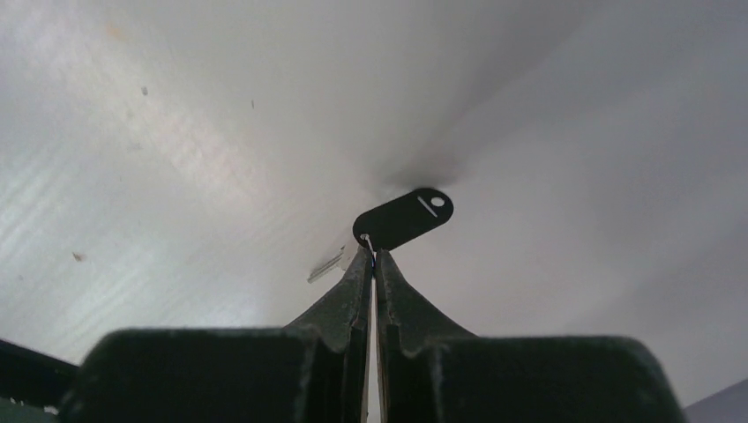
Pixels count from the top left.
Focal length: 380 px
The black tag is roughly 20 millimetres across.
The estimated length of the black tag is 49 millimetres.
Seen from the camera, the black tag lies at a depth of 173 millimetres.
